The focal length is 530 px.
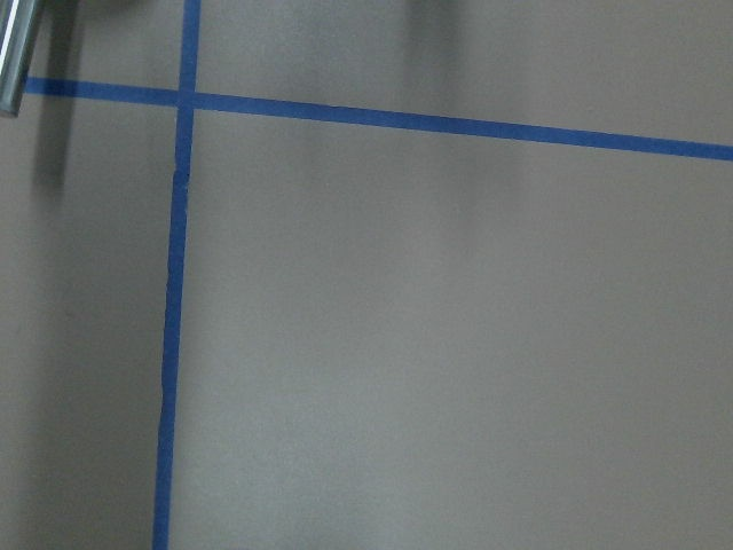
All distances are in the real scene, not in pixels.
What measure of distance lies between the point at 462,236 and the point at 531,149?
0.074 m

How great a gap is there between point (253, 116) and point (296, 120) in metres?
0.026

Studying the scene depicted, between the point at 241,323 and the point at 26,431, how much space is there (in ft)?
0.485

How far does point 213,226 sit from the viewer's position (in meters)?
0.334

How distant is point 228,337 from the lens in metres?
0.339

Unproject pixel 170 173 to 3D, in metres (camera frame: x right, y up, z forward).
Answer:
(-0.123, 0.062, 0.330)

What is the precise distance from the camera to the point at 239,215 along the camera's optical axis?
335 mm

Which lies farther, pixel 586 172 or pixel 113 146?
pixel 586 172

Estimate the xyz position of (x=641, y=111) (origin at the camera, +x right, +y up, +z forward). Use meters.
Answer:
(0.185, 0.109, 0.358)

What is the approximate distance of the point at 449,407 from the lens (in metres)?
0.355

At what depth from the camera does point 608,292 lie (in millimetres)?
362

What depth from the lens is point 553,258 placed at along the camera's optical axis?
1.171 feet

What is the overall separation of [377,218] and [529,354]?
0.138 m

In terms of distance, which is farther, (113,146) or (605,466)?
(605,466)

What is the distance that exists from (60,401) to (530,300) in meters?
0.310

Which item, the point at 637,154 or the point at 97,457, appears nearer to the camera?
the point at 97,457

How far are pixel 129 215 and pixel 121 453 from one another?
0.150 meters

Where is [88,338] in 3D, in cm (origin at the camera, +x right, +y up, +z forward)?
(-17.4, -4.1, 33.0)

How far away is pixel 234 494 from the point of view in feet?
1.130

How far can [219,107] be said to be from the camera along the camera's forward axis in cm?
33.0

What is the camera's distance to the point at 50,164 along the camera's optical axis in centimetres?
32.3
